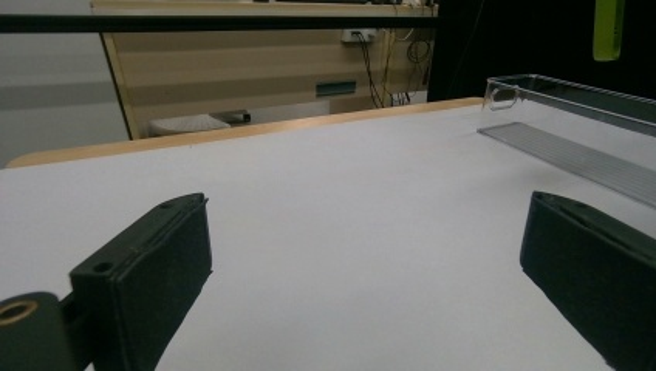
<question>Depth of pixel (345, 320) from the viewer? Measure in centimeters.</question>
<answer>19.5 centimetres</answer>
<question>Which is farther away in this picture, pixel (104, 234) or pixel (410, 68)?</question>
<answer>Pixel (410, 68)</answer>
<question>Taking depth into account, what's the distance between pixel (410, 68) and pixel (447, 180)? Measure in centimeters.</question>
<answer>153.2 centimetres</answer>
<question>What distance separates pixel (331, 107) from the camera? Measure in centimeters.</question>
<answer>165.6 centimetres</answer>
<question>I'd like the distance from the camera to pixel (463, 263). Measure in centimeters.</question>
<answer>23.9 centimetres</answer>
